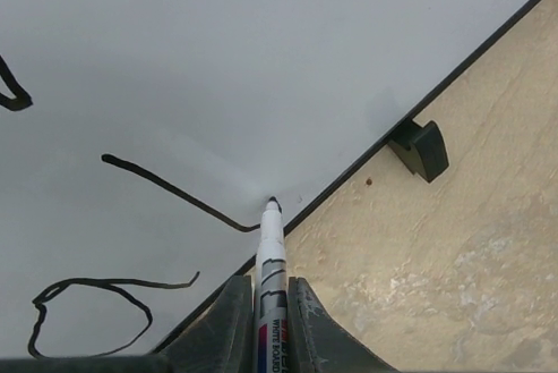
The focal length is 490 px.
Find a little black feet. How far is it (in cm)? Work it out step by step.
Position in the image: (419, 147)
Opposite edges: (401, 122), (443, 172)
Size in the image = sqrt((443 - 401)**2 + (172 - 122)**2) = 65 px
True size ~ 2.9 cm
Depth = focal length * true size / size in the image = 490 * 2.9 / 65 = 21.9 cm
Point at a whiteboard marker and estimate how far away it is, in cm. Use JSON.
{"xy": [269, 268], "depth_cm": 14.4}
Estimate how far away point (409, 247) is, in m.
0.247
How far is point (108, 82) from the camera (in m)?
0.118
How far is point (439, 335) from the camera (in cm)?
25.5
